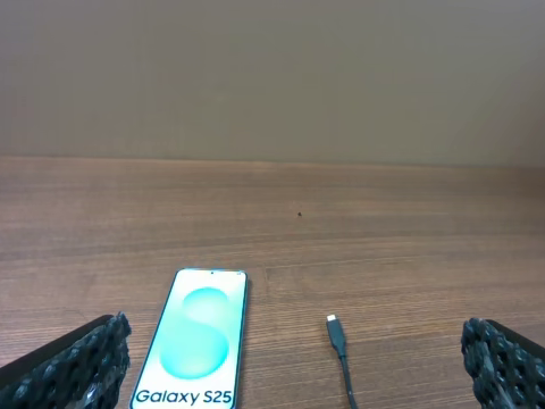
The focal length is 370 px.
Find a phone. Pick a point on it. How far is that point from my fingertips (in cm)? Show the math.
Where the fingertips would meet: pixel (299, 335), depth ≈ 9.5 cm
Phone: pixel (190, 373), depth ≈ 26.5 cm
Ahead = object depth - fingertip depth = 26.5 - 9.5 = 17.0 cm
Right of the fingertips ≈ -8.1 cm
Down from the fingertips ≈ 8.7 cm
Total distance = sqrt(ahead^2 + right^2 + down^2) = sqrt(17.0^2 + (-8.1)^2 + 8.7^2) = 20.7 cm
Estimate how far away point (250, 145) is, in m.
0.607
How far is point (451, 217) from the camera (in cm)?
53.4
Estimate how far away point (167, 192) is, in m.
0.497
